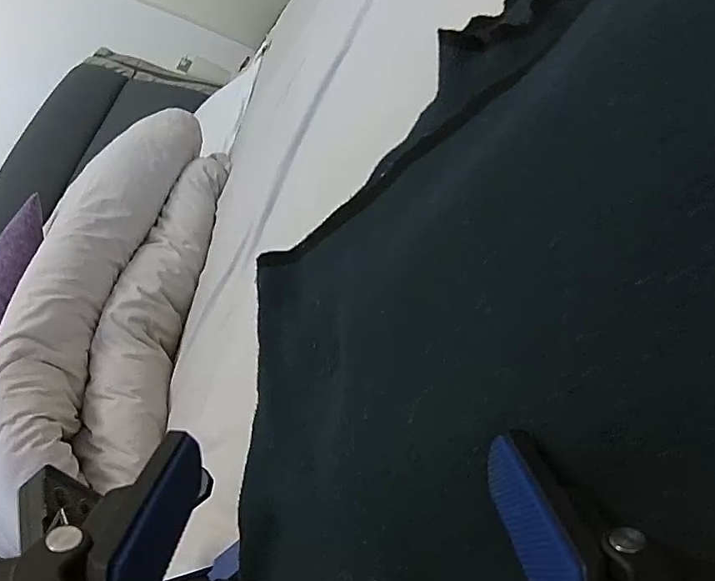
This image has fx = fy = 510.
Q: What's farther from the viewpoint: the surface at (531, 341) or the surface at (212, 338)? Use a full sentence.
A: Between the surface at (212, 338) and the surface at (531, 341), the one that lies farther from the camera is the surface at (212, 338).
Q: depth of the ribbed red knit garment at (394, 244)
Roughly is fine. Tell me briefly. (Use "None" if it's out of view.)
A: None
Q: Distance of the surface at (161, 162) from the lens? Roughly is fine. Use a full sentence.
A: From the viewpoint of this photo, the surface at (161, 162) is 36 in away.
